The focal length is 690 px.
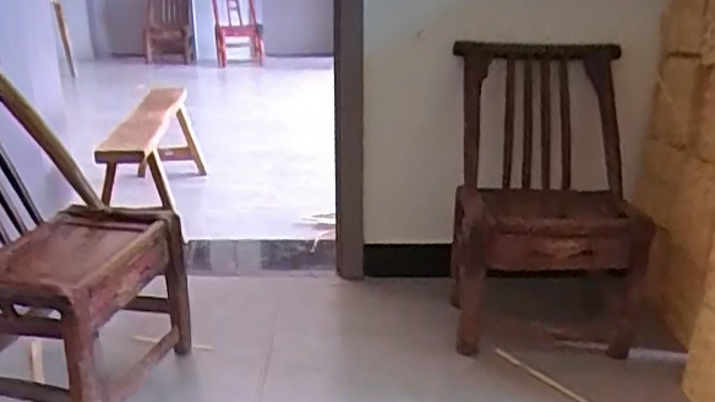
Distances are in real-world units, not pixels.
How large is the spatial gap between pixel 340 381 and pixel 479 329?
35.5 centimetres

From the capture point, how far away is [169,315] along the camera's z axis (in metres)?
1.539

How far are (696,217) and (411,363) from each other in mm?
744

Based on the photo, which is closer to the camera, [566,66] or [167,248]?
[167,248]

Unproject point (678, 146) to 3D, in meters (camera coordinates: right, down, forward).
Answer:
(0.771, -0.131, 1.651)

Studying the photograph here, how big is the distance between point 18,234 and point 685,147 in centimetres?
150.3

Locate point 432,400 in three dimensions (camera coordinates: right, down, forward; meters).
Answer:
(0.154, 0.408, 1.410)

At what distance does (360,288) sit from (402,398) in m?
0.514

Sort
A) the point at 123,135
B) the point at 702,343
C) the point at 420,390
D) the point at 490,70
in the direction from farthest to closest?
the point at 123,135
the point at 490,70
the point at 420,390
the point at 702,343

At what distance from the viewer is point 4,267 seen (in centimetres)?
132.8

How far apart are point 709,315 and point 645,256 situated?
0.327m

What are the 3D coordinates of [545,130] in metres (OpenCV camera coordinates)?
(0.434, -0.163, 1.589)

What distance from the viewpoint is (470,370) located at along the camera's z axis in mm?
1506

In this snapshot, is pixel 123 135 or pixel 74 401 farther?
pixel 123 135

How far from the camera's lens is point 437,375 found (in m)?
1.488

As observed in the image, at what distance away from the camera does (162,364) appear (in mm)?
1525

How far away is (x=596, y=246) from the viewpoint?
1.522 meters

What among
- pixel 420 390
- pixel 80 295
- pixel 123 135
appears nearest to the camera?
pixel 80 295

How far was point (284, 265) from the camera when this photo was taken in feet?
7.697

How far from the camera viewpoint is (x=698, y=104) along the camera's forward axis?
1583mm

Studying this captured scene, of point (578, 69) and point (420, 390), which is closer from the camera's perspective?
point (420, 390)

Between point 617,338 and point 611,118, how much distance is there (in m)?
0.541

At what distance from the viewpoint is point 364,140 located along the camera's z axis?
1.615 m
